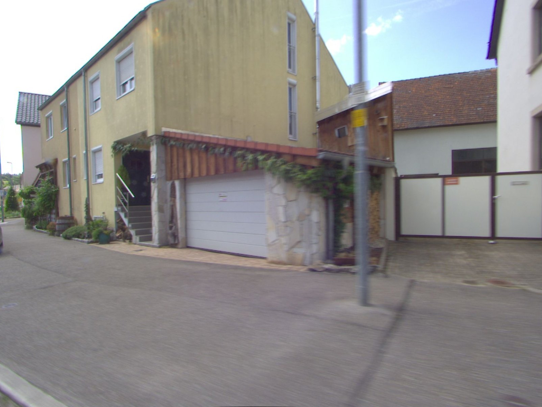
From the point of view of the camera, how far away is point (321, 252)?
6.75 meters

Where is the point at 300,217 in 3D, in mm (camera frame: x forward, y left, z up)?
(6797, -593, -275)

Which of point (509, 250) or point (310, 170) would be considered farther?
point (509, 250)

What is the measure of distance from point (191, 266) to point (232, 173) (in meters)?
2.39

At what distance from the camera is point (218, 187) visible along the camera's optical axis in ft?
28.7

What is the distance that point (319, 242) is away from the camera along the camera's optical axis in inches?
261

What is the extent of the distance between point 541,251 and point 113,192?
41.8 ft

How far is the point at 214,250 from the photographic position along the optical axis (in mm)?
8895

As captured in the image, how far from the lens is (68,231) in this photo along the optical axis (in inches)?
501

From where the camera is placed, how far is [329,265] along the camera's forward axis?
6.30 m

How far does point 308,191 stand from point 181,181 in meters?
4.53

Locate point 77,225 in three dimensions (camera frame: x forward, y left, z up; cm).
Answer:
(1507, 904, -99)

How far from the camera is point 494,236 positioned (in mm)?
8697

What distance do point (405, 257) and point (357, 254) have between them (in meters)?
1.39

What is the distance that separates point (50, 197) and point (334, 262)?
16.5m

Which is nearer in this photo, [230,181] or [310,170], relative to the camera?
[310,170]

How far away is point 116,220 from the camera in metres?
12.0

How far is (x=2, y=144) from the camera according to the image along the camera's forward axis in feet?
85.8

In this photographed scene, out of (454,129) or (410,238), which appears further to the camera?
(454,129)

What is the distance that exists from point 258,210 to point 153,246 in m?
4.08

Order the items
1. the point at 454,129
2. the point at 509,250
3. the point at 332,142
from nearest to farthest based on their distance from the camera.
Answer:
the point at 509,250, the point at 332,142, the point at 454,129

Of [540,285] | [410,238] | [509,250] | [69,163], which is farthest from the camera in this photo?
[69,163]

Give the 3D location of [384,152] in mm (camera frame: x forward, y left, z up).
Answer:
(11095, -3691, 1593)
